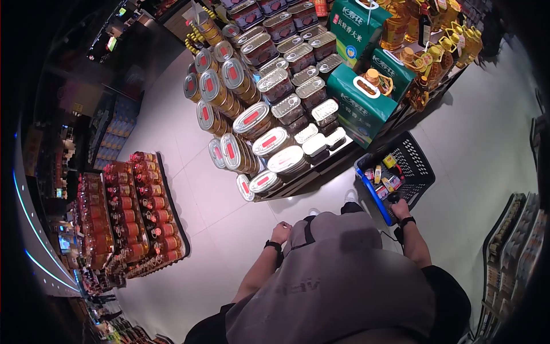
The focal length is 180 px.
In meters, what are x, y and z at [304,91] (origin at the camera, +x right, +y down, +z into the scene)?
(0.067, -0.247, 0.517)

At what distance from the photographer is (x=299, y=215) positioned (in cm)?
144.7

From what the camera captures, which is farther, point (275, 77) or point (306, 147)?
point (306, 147)

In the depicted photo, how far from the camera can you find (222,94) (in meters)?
0.467

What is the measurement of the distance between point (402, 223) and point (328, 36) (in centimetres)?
70.3

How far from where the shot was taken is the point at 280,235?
24.56 inches

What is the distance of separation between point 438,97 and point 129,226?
3.254 m

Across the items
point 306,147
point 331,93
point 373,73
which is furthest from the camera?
point 306,147

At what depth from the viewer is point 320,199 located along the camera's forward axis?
143.6cm

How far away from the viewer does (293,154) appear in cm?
65.7

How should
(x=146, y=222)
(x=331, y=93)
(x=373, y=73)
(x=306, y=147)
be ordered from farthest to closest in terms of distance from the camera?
1. (x=146, y=222)
2. (x=306, y=147)
3. (x=331, y=93)
4. (x=373, y=73)

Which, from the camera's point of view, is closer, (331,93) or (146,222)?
(331,93)

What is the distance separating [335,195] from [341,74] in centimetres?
105.9

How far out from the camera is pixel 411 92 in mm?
615

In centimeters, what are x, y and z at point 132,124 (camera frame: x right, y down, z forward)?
(-309.5, -92.4, 252.9)

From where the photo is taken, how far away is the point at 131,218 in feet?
4.105

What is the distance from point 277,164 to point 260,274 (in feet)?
1.283

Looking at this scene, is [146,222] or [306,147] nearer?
[306,147]

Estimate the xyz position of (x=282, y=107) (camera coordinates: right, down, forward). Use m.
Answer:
(-0.003, -0.198, 0.540)

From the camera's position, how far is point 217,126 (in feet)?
1.919

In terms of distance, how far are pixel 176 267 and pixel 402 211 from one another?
8.259 ft

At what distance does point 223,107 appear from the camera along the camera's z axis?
20.40 inches

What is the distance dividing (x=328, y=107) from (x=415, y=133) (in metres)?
1.310
